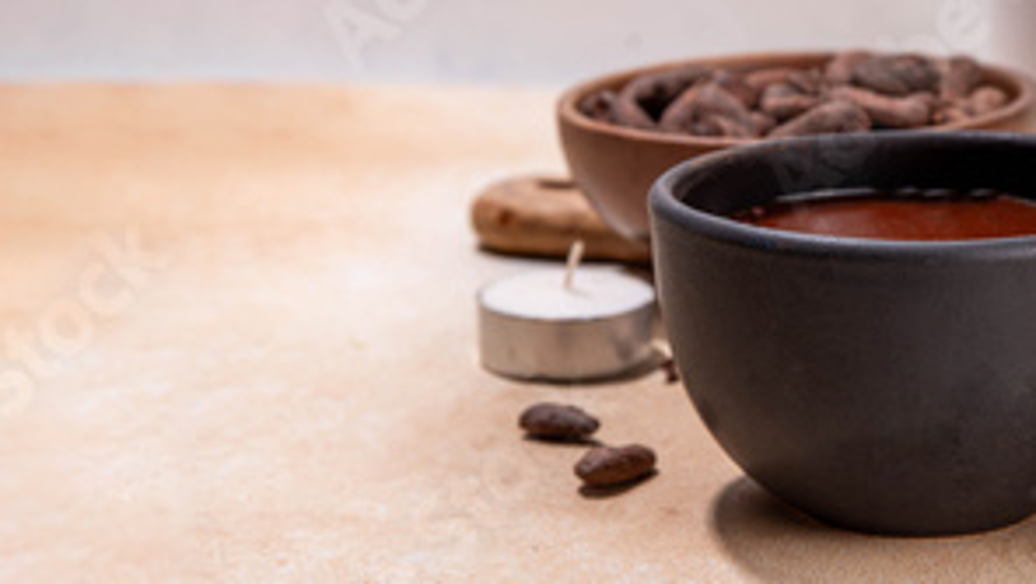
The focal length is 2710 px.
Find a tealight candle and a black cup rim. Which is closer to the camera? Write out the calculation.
Tealight candle: pixel (565, 323), depth ~ 62.7 cm
Black cup rim: pixel (904, 250), depth ~ 48.5 cm
Compare the depths: 48.5 < 62.7
Closer to the camera: black cup rim
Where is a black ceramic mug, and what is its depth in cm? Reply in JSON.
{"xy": [953, 330], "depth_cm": 48.9}
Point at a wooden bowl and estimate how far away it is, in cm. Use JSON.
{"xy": [652, 155], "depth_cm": 63.5}
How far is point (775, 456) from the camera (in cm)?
51.6
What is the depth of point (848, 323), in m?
0.492
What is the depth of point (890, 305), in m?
0.489
